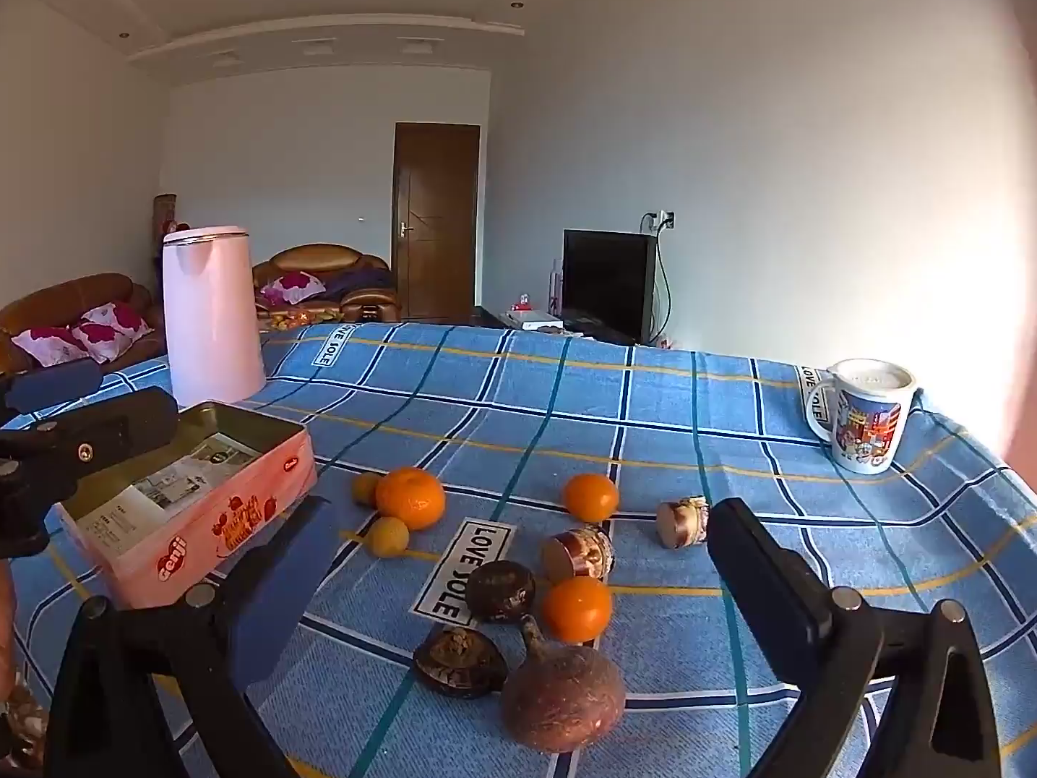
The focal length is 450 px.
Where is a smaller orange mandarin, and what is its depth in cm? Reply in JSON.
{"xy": [591, 497], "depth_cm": 29.4}
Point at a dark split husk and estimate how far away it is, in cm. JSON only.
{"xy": [461, 663], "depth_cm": 16.2}
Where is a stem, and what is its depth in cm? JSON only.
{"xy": [564, 695], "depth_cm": 12.7}
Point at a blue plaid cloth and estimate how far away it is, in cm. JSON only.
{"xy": [662, 410], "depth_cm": 46.4}
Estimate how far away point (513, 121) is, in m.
3.434
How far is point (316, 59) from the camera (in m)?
3.190
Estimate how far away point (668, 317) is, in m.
1.804
